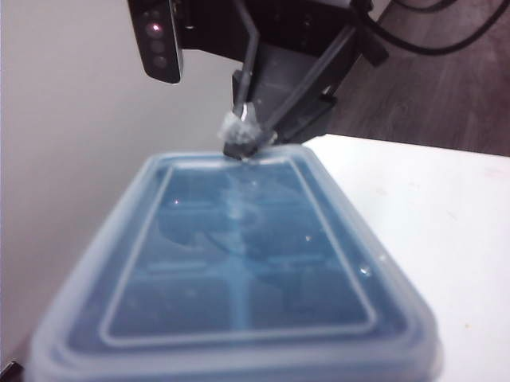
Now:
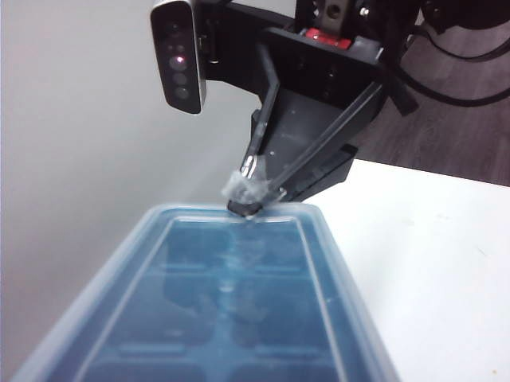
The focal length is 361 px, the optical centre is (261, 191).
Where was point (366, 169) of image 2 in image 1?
[339, 144]
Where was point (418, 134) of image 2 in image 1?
[390, 112]
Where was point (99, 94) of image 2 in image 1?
[64, 80]
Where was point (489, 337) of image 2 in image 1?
[461, 294]
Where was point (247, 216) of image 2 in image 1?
moved
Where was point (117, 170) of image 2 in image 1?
[89, 159]
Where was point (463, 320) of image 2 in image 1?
[436, 279]
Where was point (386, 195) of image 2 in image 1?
[360, 167]
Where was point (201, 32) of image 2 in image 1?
out of view
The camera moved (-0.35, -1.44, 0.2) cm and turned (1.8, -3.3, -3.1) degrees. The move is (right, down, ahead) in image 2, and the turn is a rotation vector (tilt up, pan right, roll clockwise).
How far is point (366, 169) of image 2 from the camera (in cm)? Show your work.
Same point in image 1: (339, 144)
Lens distortion: small
Without the rotation = (339, 144) rotated by (-1.8, 3.3, 3.1) degrees = (363, 160)
Parallax in y = 160 - 169 = -9 px, too small to triangulate
Depth ~ 56.0 cm
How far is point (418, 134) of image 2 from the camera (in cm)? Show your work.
Same point in image 1: (390, 112)
Lens distortion: small
Without the rotation = (390, 112) rotated by (-1.8, 3.3, 3.1) degrees = (417, 130)
Parallax in y = 130 - 134 = -4 px, too small to triangulate
Depth ~ 164.3 cm
